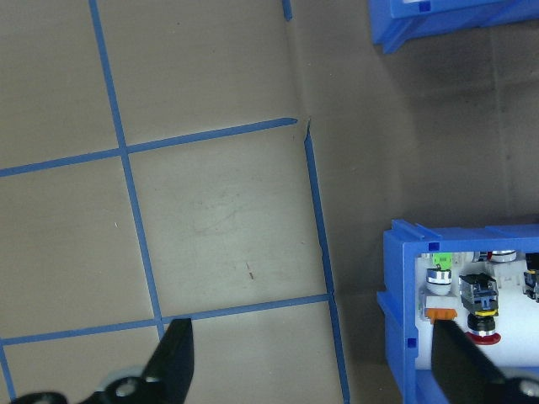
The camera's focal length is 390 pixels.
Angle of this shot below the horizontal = 82 degrees
